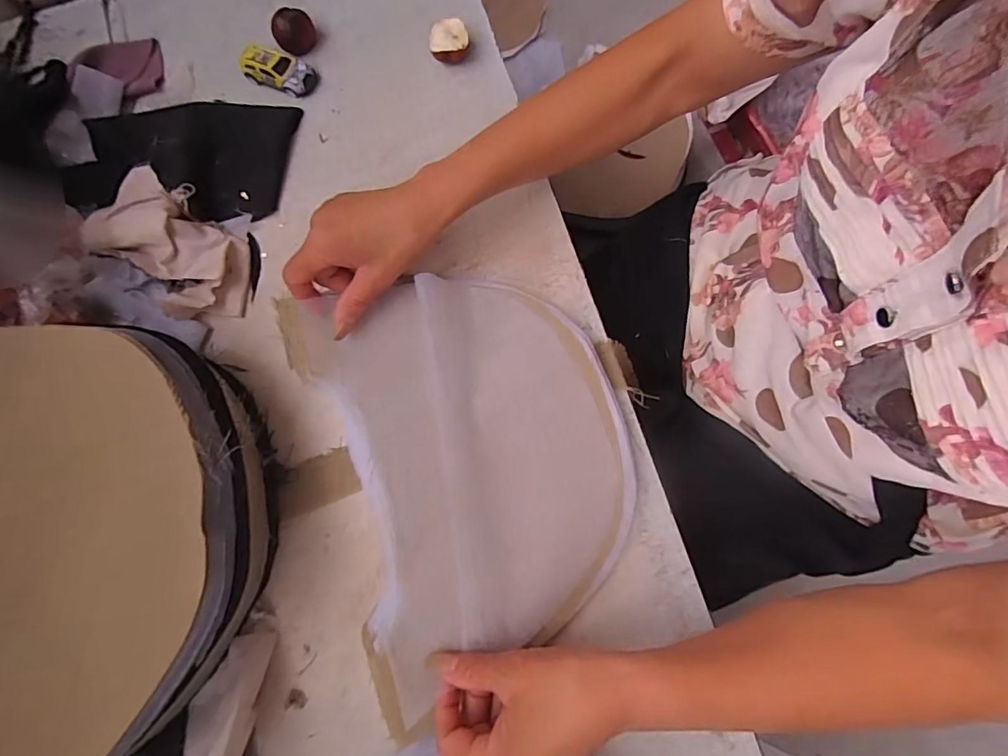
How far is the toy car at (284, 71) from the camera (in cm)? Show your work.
Edge pixels: (240, 56), (319, 84)
Actual size ≈ 7.3 cm
Apparent size = √((319 − 240)² + (84 − 56)²) = 84 px
Focal length ≈ 500 px
Depth = focal length × actual size / apparent size = 500 × 7.3 / 84 = 43.5 cm
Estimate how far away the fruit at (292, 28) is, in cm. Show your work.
Edge pixels: (296, 7), (296, 56)
Actual size ≈ 4.4 cm
Apparent size = 56 − 7 = 49 px
Depth = focal length × actual size / apparent size = 500 × 4.4 / 49 = 44.9 cm
